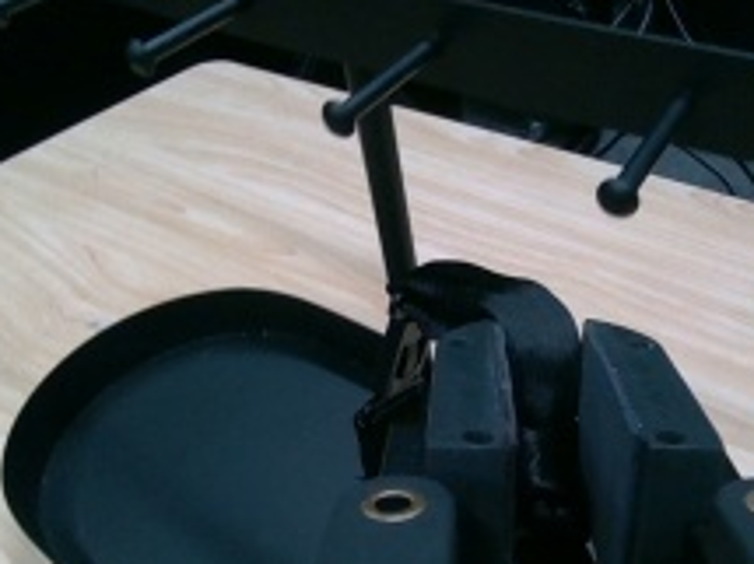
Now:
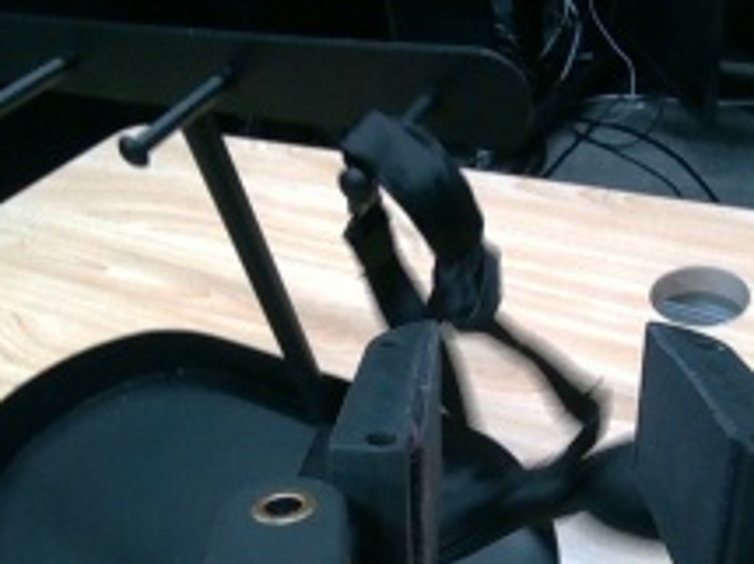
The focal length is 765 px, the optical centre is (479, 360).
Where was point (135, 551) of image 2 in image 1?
[218, 523]
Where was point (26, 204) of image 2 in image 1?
[99, 131]
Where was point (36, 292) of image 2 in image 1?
[110, 227]
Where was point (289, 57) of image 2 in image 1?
[514, 32]
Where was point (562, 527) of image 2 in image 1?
hidden
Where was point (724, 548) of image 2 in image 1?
on the gripper
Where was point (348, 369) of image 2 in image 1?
hidden
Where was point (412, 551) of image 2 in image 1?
on the gripper
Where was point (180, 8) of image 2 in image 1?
out of view
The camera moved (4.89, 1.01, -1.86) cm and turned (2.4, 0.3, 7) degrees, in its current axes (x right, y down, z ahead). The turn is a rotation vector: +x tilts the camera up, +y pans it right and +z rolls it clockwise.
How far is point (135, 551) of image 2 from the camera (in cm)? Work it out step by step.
In image 1: (218, 523)
Lens distortion: small
Without the rotation = (218, 523) rotated by (-2.4, -0.3, -7) degrees = (235, 588)
Parallax in x = 235 - 135 = 100 px
Pixels from centre = 235 - 479 = -244 px
Depth = (focal length · move right - pixels from centre · move ahead) / parallax = (765 · 4.89 - (-244) · (-1.86)) / 100 = (3740.85 - 453.84) / 100 = 3287.01 / 100 = 32.9 cm
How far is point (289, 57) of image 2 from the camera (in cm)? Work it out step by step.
In image 1: (514, 32)
Lens distortion: small
Without the rotation = (514, 32) rotated by (-2.4, -0.3, -7) degrees = (472, 68)
Parallax in x = 472 - 289 = 183 px
Pixels from centre = 472 - 479 = -7 px
Depth = (focal length · move right - pixels from centre · move ahead) / parallax = (765 · 4.89 - (-7) · (-1.86)) / 183 = (3740.85 - 13.02) / 183 = 3727.83 / 183 = 20.4 cm
